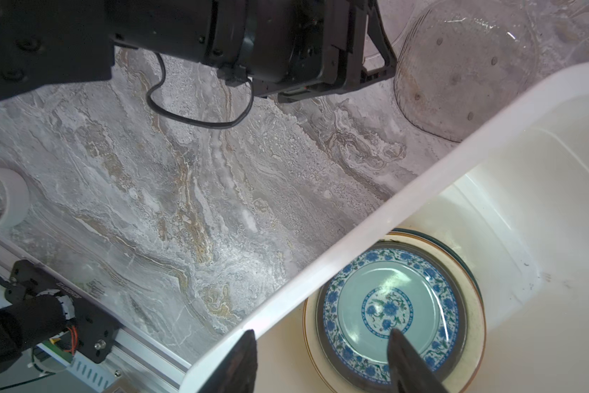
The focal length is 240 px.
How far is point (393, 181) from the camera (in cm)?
30.3
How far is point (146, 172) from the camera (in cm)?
34.9
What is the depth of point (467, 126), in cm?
28.7
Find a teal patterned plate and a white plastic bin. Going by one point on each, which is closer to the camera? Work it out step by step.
Teal patterned plate: at (395, 288), depth ≈ 25.6 cm
White plastic bin: at (539, 199), depth ≈ 21.8 cm
Comparison: 21.8 < 25.6
Answer: white plastic bin
